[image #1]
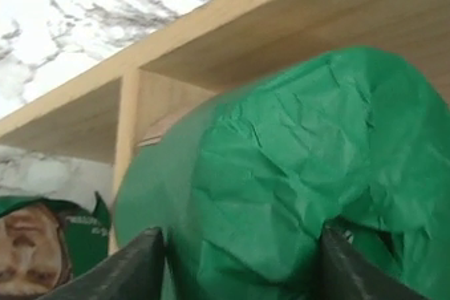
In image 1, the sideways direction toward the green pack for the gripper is right.
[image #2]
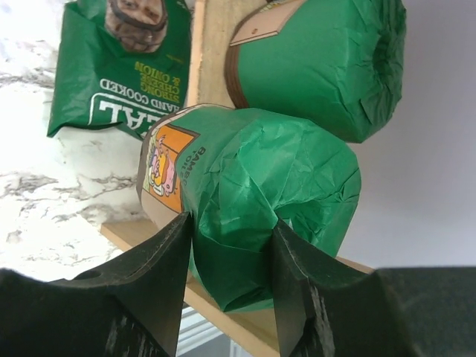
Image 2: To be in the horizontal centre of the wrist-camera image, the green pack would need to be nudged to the left.
